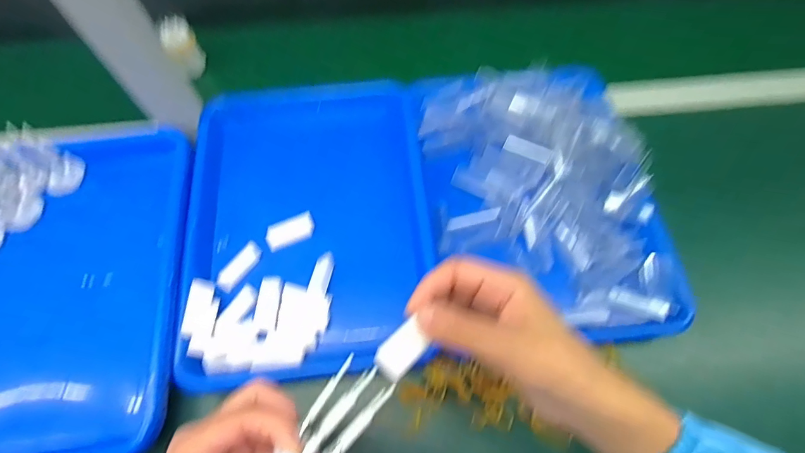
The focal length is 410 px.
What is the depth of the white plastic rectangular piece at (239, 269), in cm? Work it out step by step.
Edge pixels: (258, 246), (219, 287)
Physical size ≈ 5.8 cm
Size in the image = √((258 - 219)² + (287 - 246)²) = 57 px
Distance from the camera = focal length · physical size / size in the image = 410 · 5.8 / 57 = 41.7 cm
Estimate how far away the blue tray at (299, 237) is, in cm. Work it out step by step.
Edge pixels: (301, 87), (299, 379)
Physical size ≈ 32.0 cm
Size in the image = √((301 - 299)² + (379 - 87)²) = 292 px
Distance from the camera = focal length · physical size / size in the image = 410 · 32.0 / 292 = 44.9 cm
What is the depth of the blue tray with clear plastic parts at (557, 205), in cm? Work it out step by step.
Edge pixels: (436, 256), (677, 258)
Physical size ≈ 26.0 cm
Size in the image = √((677 - 436)² + (258 - 256)²) = 241 px
Distance from the camera = focal length · physical size / size in the image = 410 · 26.0 / 241 = 44.2 cm
